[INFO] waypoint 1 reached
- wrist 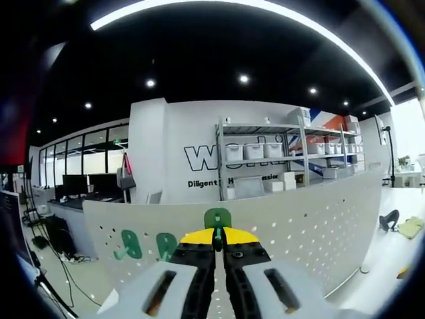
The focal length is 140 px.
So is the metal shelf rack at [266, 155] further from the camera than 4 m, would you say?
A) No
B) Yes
A
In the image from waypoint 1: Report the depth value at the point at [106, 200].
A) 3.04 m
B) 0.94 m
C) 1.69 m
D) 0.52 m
C
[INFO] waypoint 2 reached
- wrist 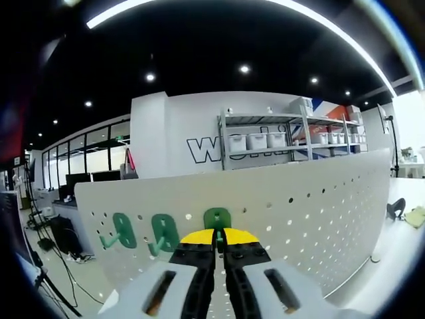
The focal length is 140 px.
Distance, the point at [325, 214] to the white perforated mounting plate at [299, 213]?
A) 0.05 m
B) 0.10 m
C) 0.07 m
A
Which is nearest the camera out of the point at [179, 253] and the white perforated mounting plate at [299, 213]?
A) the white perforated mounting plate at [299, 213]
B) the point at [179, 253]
B
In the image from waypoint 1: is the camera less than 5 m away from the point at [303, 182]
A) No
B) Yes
B
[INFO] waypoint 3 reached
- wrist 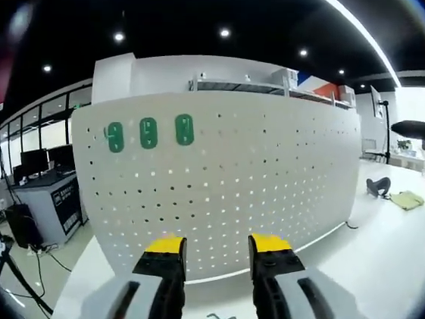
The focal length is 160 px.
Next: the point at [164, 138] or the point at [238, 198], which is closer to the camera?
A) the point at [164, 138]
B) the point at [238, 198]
A
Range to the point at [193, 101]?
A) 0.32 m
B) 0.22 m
B
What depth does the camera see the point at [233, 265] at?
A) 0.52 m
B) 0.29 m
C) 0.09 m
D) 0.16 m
B
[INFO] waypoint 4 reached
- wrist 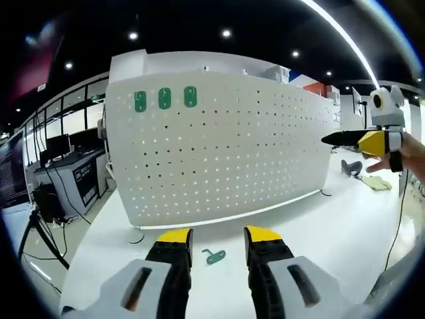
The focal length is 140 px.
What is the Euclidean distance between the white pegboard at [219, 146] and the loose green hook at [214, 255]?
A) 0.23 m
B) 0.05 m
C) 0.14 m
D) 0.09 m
A
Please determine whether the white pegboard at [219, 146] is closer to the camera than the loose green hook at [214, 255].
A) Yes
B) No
B
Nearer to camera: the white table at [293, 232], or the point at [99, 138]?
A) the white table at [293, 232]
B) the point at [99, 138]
A
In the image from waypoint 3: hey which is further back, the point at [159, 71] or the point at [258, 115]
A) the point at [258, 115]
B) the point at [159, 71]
B
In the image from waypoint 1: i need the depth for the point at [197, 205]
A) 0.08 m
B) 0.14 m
B
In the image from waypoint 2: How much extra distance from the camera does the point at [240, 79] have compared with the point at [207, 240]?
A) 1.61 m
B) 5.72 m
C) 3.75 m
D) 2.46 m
D
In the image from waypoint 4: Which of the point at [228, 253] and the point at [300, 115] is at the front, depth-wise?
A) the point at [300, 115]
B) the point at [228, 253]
B
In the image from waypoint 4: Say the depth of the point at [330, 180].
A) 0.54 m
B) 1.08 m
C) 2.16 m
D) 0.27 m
A
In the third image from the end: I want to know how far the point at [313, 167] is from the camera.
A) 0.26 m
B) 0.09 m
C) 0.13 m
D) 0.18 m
C
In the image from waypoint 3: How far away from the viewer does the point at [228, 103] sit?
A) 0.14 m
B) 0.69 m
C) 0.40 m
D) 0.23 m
D
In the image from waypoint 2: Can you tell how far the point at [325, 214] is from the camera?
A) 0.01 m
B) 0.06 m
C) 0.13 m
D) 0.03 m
C
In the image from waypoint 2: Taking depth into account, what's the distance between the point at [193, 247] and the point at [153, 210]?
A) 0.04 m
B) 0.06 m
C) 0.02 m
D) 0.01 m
B
